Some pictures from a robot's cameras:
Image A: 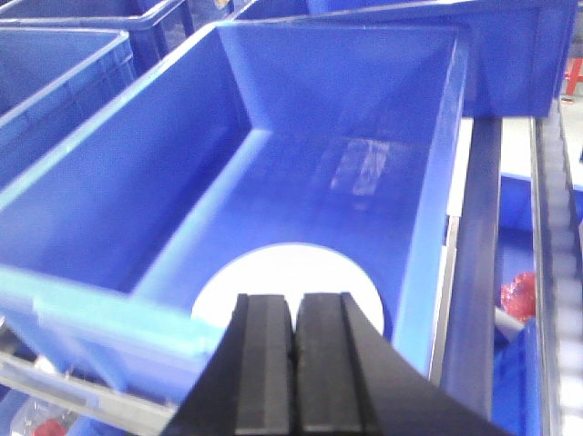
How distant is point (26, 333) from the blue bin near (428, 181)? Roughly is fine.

Around 0.35 metres.

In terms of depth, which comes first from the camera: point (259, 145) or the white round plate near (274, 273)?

The white round plate near (274, 273) is closer to the camera.

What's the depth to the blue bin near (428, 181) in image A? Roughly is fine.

The camera is 0.34 metres from the blue bin near (428, 181) in image A.

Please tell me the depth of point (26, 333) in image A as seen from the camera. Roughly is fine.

About 0.38 metres from the camera.

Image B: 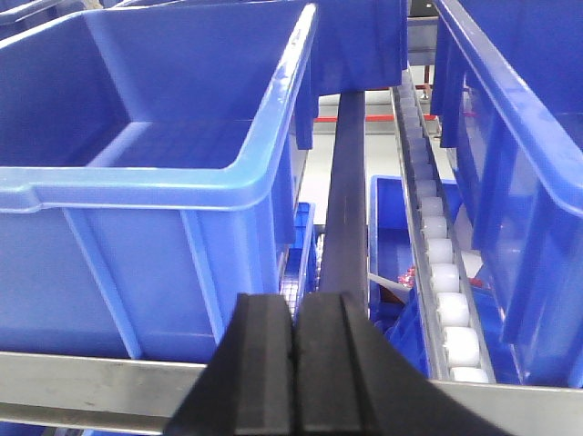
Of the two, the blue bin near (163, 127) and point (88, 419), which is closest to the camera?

Point (88, 419) sits closer.

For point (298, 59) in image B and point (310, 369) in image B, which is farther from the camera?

Point (298, 59) in image B is further away.

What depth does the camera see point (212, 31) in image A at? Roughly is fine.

I'd say 0.64 metres.

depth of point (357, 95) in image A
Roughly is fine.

Close to 0.65 metres.

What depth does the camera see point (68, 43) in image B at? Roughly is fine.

0.62 metres or so.

